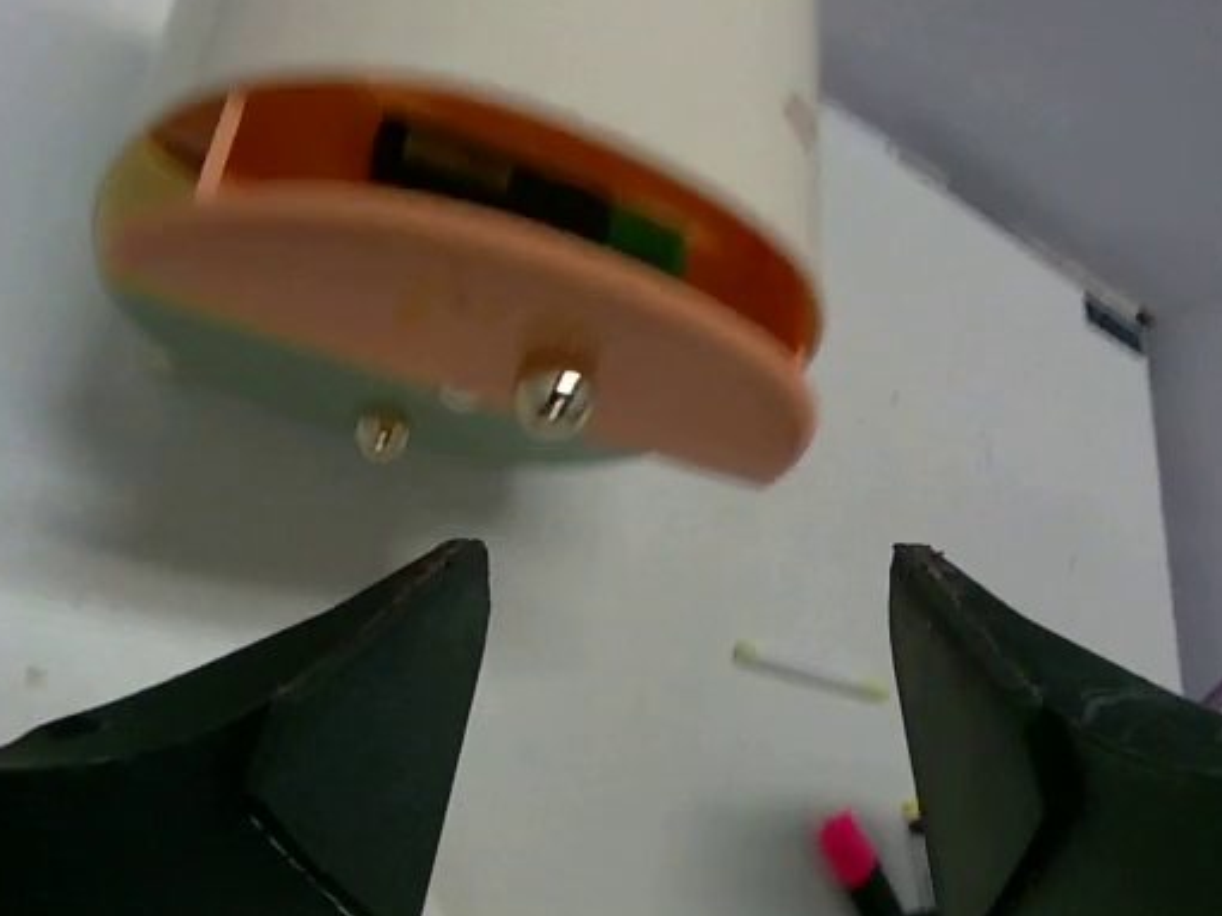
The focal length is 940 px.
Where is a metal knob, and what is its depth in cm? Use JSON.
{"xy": [553, 400], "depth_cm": 25.2}
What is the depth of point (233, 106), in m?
0.224
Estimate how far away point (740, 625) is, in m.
0.549
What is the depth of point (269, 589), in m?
0.397
